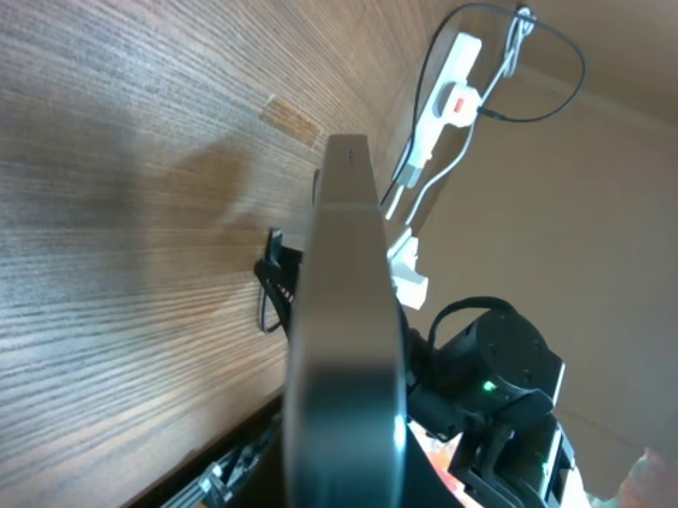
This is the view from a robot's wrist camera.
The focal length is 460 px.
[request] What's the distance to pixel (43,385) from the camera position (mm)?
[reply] About 231 millimeters.
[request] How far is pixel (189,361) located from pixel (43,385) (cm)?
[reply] About 13.5 centimeters.
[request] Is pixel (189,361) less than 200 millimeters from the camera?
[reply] No.
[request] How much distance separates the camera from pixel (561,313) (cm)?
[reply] About 97.8 centimeters.
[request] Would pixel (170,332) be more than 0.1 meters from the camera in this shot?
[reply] Yes.
